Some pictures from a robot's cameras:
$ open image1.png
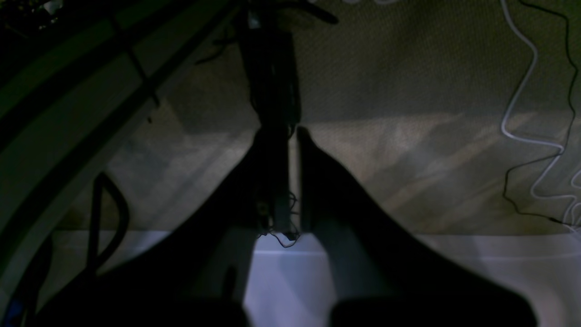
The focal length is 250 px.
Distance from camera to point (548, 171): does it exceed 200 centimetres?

No.

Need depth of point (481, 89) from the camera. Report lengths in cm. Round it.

60 centimetres.

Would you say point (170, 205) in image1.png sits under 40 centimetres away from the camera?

No.

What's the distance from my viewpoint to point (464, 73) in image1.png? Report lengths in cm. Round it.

57 centimetres.

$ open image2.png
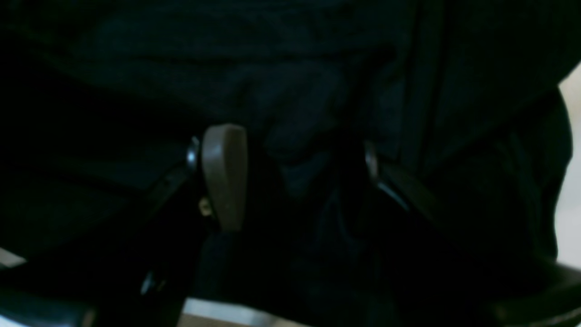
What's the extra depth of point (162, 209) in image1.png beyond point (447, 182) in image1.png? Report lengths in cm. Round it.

29 centimetres.

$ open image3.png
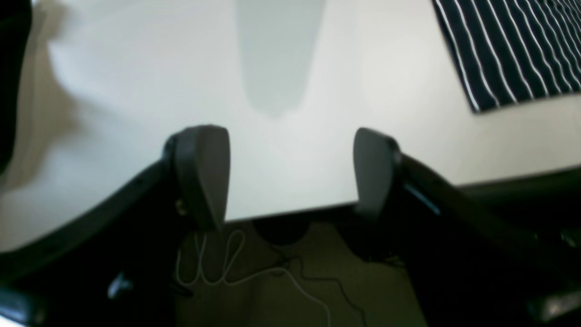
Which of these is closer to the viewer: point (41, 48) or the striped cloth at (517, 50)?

Point (41, 48).

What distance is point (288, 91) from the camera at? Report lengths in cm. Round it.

25 centimetres.

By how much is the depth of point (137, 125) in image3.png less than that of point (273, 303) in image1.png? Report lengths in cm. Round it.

79 centimetres.

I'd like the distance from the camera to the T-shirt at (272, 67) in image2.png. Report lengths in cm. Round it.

11 centimetres.

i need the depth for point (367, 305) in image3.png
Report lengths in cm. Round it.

93 centimetres.

